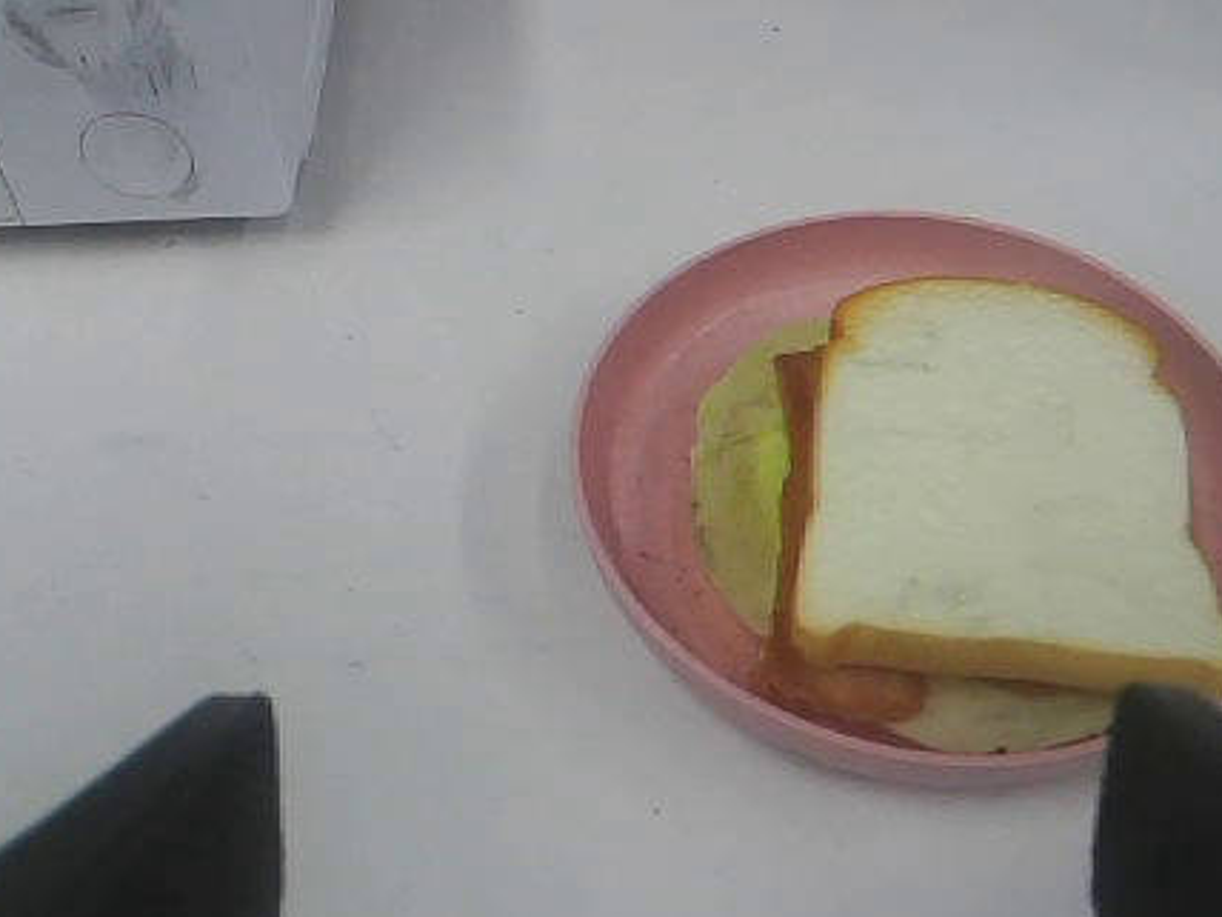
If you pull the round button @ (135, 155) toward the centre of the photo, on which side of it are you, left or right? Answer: Right
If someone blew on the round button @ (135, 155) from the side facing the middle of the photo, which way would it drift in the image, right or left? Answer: Left
